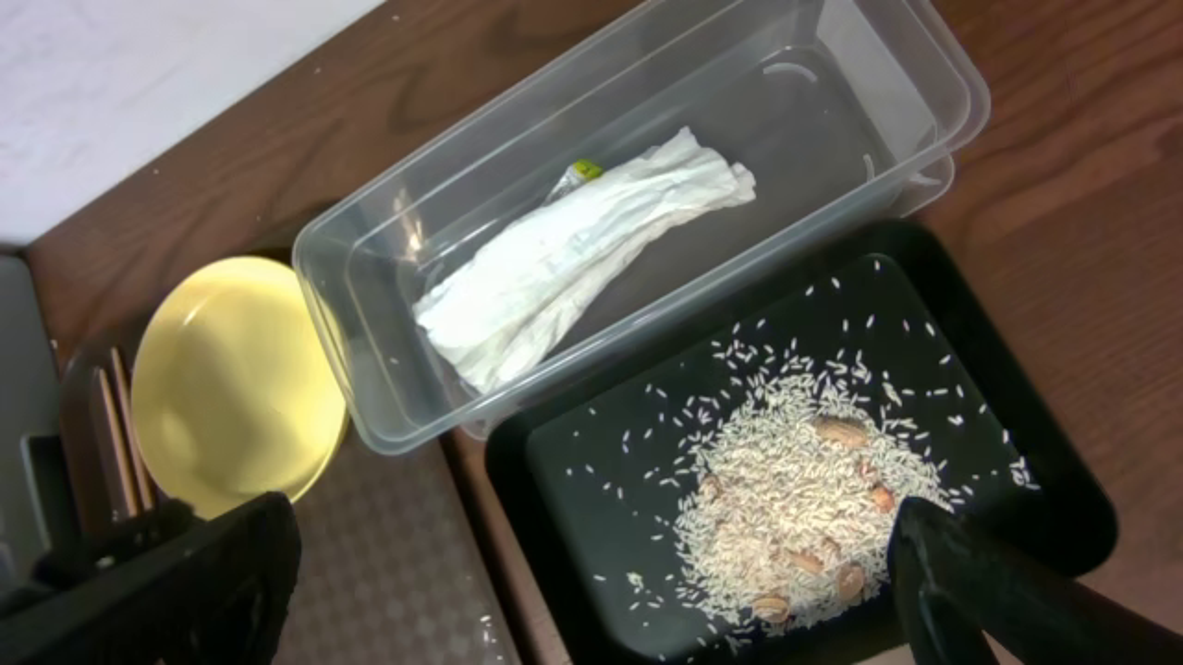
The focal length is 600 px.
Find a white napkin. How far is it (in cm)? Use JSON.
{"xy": [500, 313], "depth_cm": 35.0}
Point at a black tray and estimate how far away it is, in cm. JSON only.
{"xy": [585, 529], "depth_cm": 36.5}
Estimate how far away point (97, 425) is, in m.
0.465
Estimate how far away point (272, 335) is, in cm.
43.4
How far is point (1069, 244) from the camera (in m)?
0.315
